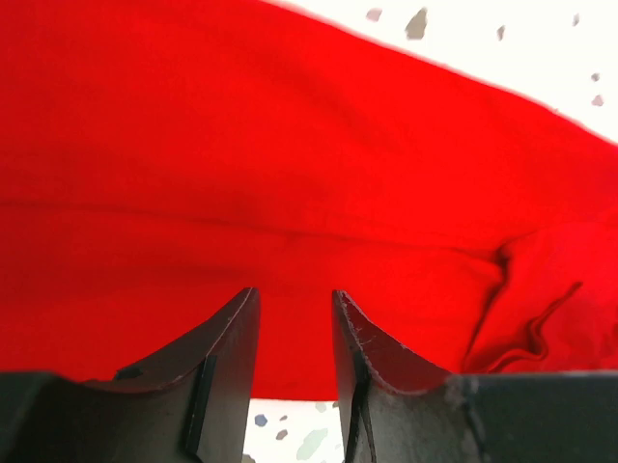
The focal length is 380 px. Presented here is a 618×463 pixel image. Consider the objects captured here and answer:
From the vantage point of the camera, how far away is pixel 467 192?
27.5cm

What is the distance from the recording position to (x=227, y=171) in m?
0.204

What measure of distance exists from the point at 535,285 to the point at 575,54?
192mm

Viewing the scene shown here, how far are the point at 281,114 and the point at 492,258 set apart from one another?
20.2 centimetres

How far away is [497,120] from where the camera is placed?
0.272 metres

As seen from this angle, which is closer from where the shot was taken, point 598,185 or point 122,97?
point 122,97

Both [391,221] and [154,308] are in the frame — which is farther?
[391,221]

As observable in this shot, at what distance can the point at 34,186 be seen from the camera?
17.0 centimetres

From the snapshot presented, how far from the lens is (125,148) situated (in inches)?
7.16

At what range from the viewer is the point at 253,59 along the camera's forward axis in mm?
198

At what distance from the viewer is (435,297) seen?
0.280 meters

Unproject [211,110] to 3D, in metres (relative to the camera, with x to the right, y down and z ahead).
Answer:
(-0.054, -0.065, 0.195)

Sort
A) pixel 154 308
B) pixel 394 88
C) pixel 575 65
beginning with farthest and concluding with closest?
pixel 575 65 > pixel 394 88 > pixel 154 308

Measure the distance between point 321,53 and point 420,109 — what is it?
7.7 centimetres

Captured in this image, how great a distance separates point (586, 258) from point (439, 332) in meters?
0.177

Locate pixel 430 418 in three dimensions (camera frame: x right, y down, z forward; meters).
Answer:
(0.012, 0.019, 0.038)

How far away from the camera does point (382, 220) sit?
25.0 centimetres
